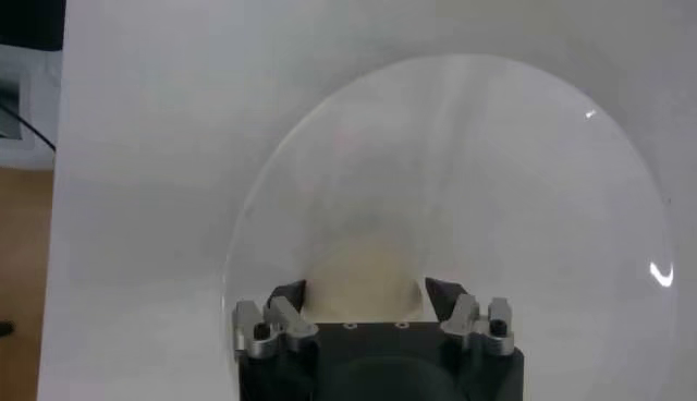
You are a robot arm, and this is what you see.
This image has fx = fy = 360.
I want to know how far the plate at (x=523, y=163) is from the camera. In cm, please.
Its depth is about 25.0 cm.

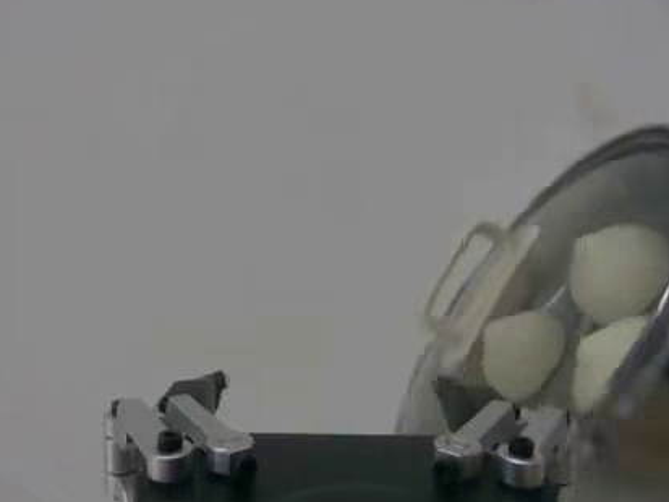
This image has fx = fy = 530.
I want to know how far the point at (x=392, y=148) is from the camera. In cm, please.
Its depth is about 70.1 cm.

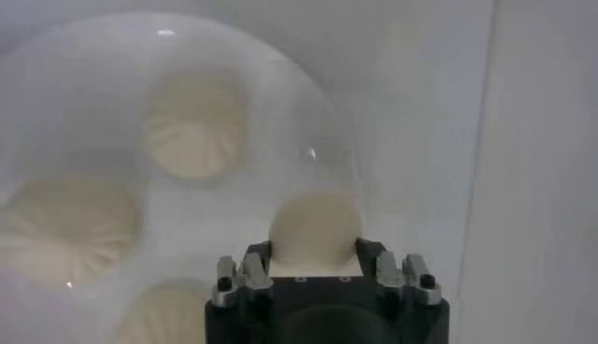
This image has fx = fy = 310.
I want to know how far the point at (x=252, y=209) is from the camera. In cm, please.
Its depth is about 27.9 cm.

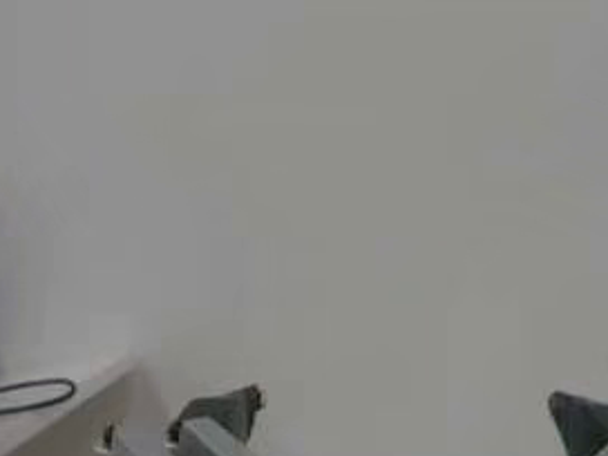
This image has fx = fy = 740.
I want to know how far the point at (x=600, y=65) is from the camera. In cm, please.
Its depth is about 66.5 cm.

